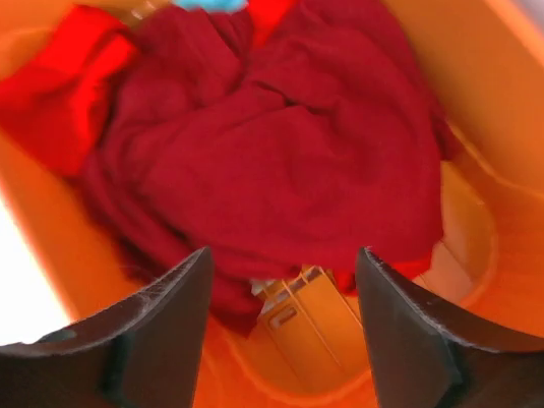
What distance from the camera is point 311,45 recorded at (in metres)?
0.262

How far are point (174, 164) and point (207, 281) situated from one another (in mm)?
133

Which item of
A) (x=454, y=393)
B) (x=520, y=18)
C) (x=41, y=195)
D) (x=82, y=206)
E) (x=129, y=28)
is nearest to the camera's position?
(x=454, y=393)

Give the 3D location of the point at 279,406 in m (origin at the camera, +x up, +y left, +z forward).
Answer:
(-0.151, -0.005, 0.295)

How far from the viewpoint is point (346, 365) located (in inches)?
12.53

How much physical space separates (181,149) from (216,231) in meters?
0.056

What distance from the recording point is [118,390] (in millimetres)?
66

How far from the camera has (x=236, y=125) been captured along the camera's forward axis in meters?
0.256

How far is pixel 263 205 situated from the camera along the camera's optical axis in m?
0.249

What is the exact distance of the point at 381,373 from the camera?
10.6 centimetres

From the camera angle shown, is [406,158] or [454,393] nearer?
[454,393]

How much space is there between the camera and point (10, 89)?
25.5 cm

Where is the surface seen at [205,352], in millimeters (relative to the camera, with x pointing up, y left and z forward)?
(-105, 46, 281)

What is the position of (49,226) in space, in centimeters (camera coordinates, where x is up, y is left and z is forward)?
(-1.3, 12.9, 23.3)

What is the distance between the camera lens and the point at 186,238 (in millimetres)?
262

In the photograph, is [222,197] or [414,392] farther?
[222,197]

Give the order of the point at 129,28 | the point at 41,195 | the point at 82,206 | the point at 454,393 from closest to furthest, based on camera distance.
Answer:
the point at 454,393 → the point at 41,195 → the point at 82,206 → the point at 129,28

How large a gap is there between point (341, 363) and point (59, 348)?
29.1 centimetres

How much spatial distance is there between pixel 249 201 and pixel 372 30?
5.59 inches

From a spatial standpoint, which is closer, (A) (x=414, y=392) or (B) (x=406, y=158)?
(A) (x=414, y=392)

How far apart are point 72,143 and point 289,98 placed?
14.6 centimetres

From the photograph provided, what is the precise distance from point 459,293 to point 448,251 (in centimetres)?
3.4

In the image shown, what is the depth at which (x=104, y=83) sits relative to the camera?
271 millimetres
